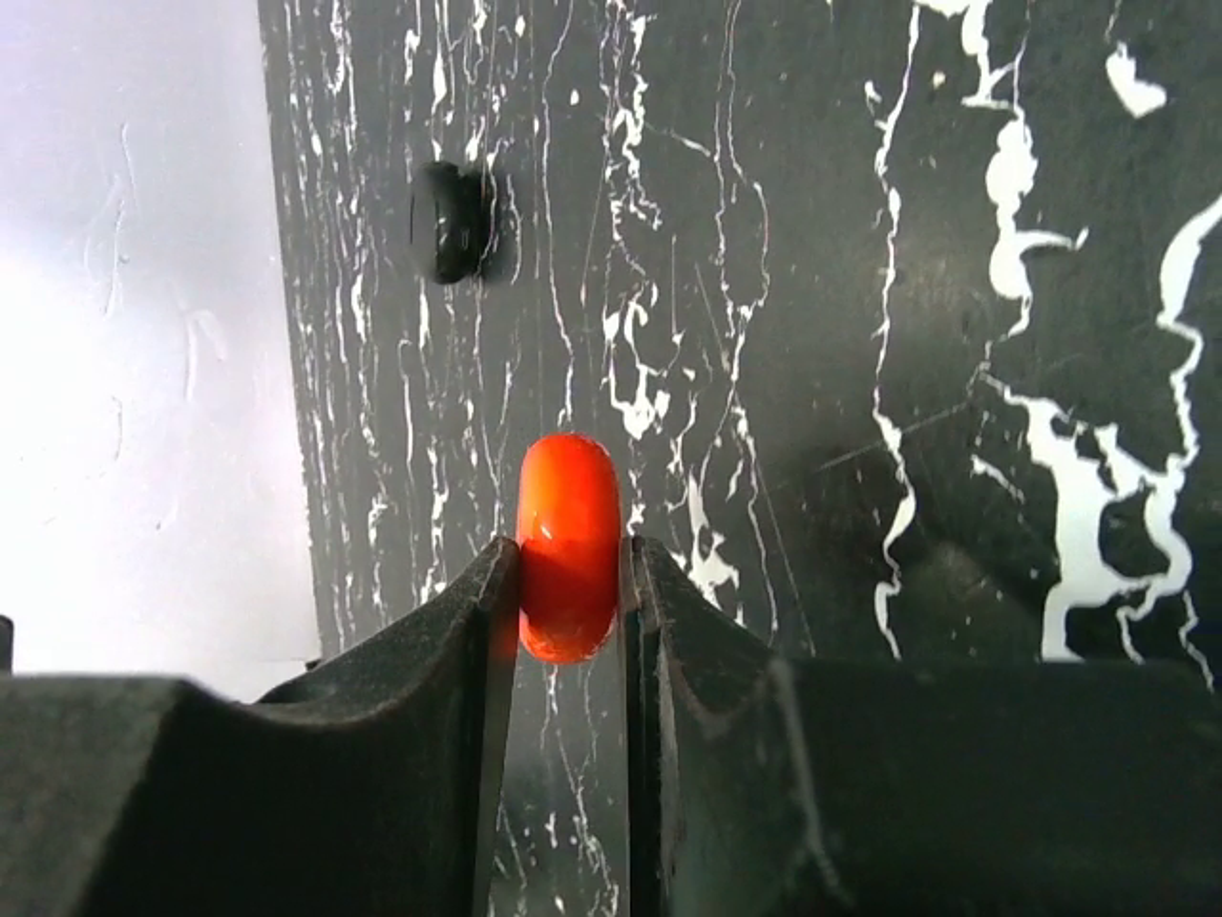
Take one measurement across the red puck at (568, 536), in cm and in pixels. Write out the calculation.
Real size: about 4.6 cm
Edge pixels: (568, 432), (568, 663)
Size in the image = 663 - 432 = 231 px
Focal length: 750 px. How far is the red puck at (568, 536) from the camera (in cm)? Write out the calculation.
Distance = focal length * real size / size in the image = 750 * 4.6 / 231 = 14.9 cm
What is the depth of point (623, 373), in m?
0.231
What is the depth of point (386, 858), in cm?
6.2
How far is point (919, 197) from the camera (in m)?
0.140
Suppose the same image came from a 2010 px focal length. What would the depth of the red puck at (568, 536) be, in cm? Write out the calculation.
Distance = focal length * real size / size in the image = 2010 * 4.6 / 231 = 40.0 cm
